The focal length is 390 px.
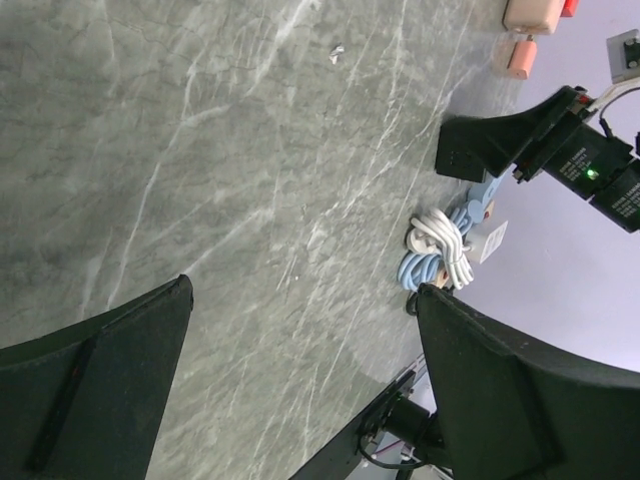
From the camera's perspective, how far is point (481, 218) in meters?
0.60

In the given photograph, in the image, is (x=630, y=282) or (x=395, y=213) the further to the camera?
(x=630, y=282)

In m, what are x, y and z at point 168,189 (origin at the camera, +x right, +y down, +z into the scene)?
(-0.073, -0.024, 0.187)

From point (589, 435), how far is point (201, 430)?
0.880ft

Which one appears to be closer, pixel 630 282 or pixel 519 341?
pixel 519 341

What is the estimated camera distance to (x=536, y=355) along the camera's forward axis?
0.08 metres

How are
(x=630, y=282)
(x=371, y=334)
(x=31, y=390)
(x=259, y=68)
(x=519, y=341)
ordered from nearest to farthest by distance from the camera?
(x=31, y=390), (x=519, y=341), (x=259, y=68), (x=371, y=334), (x=630, y=282)

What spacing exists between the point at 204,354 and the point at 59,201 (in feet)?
0.44

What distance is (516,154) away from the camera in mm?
391

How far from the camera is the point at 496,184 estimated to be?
671 mm

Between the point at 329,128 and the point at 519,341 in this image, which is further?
the point at 329,128

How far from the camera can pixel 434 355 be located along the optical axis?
0.409 feet

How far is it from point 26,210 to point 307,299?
0.725 ft

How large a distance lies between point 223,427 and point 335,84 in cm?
26.0

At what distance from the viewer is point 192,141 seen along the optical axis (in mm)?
189

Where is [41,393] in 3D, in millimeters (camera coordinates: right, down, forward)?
(-50, 28, 69)

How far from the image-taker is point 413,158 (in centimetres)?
41.5

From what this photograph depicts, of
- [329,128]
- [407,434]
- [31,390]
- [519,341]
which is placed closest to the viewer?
[31,390]

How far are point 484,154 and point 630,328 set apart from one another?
0.52 metres

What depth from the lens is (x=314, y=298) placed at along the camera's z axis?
0.34 metres

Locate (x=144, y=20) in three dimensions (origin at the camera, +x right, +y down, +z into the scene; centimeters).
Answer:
(-6.9, -8.7, 15.3)

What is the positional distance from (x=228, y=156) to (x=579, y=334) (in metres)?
0.78

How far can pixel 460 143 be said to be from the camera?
0.45 meters
